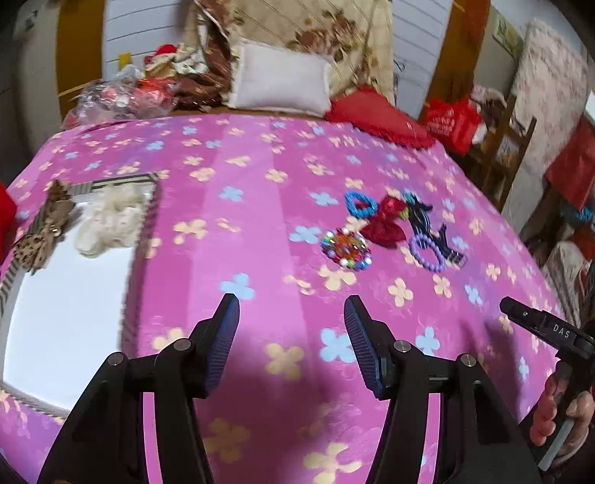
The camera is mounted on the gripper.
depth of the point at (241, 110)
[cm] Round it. 78 centimeters
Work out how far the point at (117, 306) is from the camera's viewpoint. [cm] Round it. 19 centimeters
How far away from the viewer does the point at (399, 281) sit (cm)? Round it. 29 centimeters
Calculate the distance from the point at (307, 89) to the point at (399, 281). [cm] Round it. 85 centimeters
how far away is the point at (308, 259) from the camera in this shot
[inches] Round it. 11 inches
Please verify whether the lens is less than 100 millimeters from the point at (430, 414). No
